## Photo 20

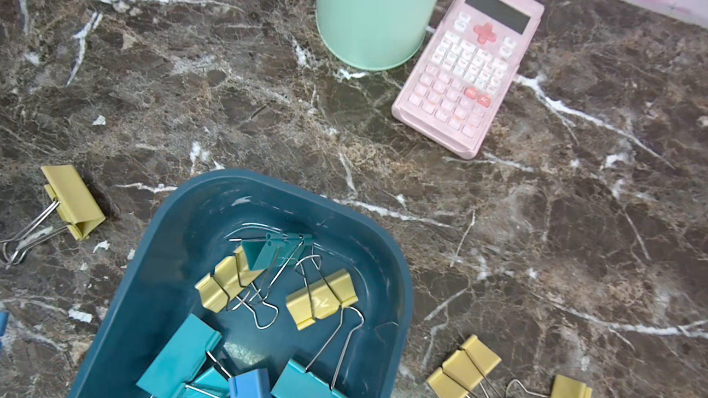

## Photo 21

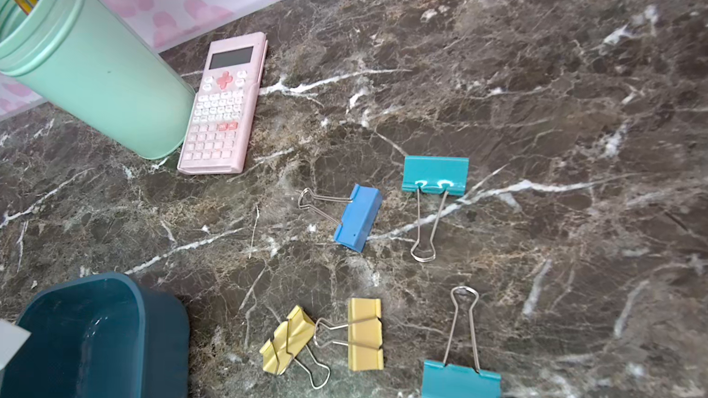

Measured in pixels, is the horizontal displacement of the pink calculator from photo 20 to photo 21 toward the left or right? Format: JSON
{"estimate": "left"}

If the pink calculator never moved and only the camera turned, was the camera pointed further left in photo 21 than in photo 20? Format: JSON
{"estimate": "no"}

